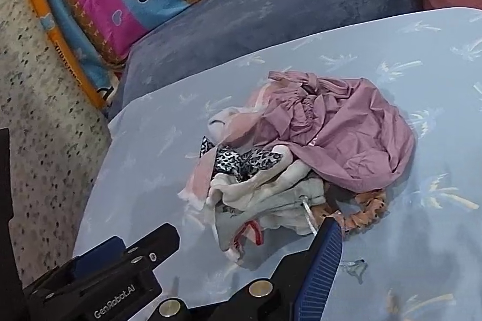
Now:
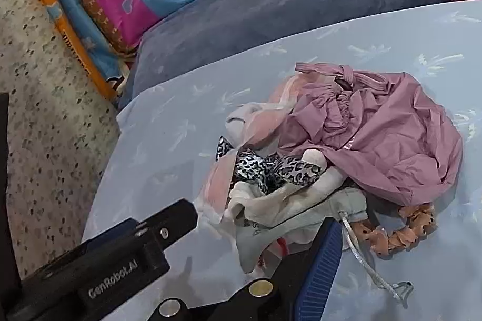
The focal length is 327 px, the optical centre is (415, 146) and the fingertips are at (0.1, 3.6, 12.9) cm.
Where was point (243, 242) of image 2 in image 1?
[222, 225]
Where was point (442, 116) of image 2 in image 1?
[395, 115]
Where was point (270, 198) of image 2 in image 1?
[244, 184]
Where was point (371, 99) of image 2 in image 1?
[332, 102]
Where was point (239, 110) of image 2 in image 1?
[219, 114]
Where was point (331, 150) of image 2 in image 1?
[297, 146]
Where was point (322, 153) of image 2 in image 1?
[288, 148]
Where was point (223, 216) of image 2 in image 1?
[205, 203]
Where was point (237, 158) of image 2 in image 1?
[217, 154]
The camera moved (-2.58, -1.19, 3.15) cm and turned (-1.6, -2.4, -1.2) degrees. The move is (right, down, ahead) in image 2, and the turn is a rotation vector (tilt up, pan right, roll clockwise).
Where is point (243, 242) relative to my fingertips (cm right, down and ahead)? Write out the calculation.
In image 1: (222, 225)
Lens distortion: noticeable, but triangulation still works here
Corrected for the turn = (222, 225) rotated by (1.6, 2.4, 1.2) degrees = (240, 210)
Parallax in y = 210 - 242 = -32 px
Pixels from centre = 210 - 146 = 64 px
Depth = (focal length * move down - pixels from centre * move ahead) / parallax = (327 * (-1.19) - 64 * 3.15) / (-32) = (-389.13 - 201.6) / (-32) = -590.73 / (-32) = 18.5 cm
Right of the camera: about -11.1 cm
Down from the camera: about 6.2 cm
From the fingertips = (right, down, depth) - fingertips = (-11.1, 6.2, 18.5) - (0.1, 3.6, 12.9) = (-11.2, 2.6, 5.6) cm
Between the fingers? no
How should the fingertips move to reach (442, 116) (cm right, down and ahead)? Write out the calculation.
In image 1: (395, 115)
Lens distortion: small
Corrected for the turn = (395, 115) rotated by (1.6, 2.4, 1.2) degrees = (409, 106)
Parallax in x = 409 - 442 = -33 px
Pixels from centre = 409 - 415 = -6 px
Depth = (focal length * move right - pixels from centre * move ahead) / parallax = (327 * (-2.58) - (-6) * 3.15) / (-33) = (-843.66 - (-18.9)) / (-33) = -824.76 / (-33) = 25.0 cm
Right of the camera = (x - centre x) * depth / focal length = (442 - 415) * 25.0 / 327 = 2.1 cm
Down from the camera = (y - centre y) * depth / focal length = (116 - 146) * 25.0 / 327 = -2.3 cm
From the fingertips = (right, down, depth) - fingertips = (2.1, -2.3, 25.0) - (0.1, 3.6, 12.9) = (2.0, -5.9, 12.1) cm
Between the fingers? no
